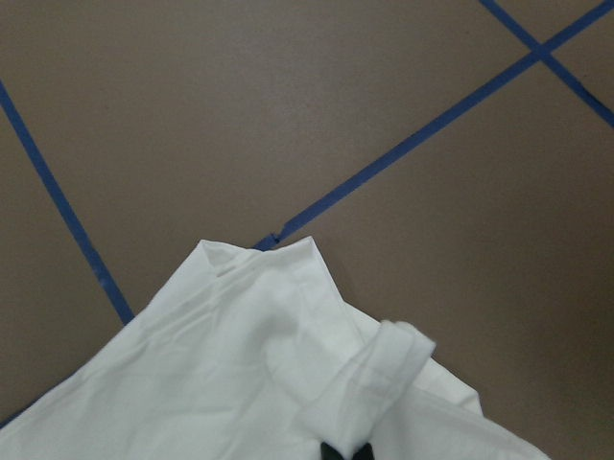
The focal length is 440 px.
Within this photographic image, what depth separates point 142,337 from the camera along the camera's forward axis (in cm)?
32.4

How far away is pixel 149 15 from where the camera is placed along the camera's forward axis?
0.415 meters

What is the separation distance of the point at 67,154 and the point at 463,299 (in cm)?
34.4

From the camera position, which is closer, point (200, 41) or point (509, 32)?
point (509, 32)

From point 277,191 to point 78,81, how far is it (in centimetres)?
21.7

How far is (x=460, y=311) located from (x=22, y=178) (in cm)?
37.2

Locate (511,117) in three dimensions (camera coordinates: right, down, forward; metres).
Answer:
(0.161, -0.088, 0.351)

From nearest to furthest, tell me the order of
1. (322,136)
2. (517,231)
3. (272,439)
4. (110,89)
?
(272,439) < (517,231) < (322,136) < (110,89)

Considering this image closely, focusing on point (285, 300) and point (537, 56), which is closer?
point (285, 300)

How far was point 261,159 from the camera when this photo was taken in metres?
0.361

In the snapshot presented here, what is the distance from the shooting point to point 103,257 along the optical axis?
1.149ft

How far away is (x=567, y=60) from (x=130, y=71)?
0.373 m

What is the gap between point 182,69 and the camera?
39.4cm

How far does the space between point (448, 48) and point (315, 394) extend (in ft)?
0.974

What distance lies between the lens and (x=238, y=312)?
32.3 cm

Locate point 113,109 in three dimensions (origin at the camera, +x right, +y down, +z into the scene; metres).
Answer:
(-0.171, -0.105, 0.390)

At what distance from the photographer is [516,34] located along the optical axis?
1.219ft

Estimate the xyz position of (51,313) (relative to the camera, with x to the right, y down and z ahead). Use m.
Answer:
(-0.196, 0.065, 0.339)

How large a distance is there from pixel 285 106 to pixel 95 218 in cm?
18.1

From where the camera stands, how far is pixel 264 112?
0.373m

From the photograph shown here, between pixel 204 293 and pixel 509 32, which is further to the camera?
pixel 509 32

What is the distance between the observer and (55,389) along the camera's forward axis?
0.317 m

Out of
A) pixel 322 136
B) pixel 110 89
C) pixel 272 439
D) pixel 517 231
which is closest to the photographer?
pixel 272 439
